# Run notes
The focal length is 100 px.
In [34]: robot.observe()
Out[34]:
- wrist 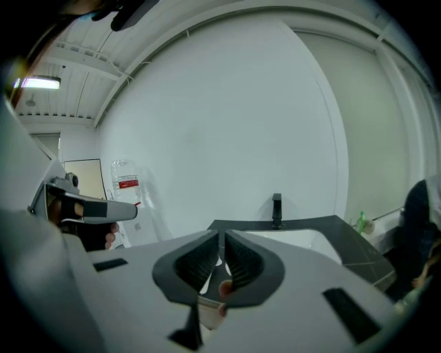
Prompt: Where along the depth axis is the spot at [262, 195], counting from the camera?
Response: 56.3cm

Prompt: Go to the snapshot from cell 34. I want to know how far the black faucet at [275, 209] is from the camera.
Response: 47.8cm

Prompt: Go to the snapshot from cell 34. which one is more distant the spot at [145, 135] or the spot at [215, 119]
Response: the spot at [145, 135]

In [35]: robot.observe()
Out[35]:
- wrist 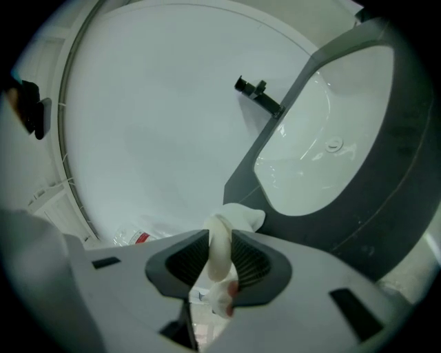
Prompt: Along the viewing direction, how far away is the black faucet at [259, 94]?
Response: 21.1cm

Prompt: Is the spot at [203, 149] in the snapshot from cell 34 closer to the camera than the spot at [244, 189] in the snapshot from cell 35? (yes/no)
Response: no

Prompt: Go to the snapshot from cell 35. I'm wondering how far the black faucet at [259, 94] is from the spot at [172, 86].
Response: 36.3cm

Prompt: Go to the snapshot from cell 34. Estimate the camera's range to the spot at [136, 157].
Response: 90.9cm

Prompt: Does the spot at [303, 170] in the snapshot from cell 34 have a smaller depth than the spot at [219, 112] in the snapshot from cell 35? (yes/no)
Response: no

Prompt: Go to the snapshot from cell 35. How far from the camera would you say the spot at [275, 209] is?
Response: 15.3cm

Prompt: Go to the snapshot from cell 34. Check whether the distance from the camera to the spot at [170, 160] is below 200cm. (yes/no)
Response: yes

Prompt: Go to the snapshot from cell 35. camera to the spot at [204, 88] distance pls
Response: 33.7cm

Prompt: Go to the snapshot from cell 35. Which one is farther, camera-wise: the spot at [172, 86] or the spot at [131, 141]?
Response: the spot at [131, 141]

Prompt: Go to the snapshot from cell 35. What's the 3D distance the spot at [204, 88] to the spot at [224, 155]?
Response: 28.9cm

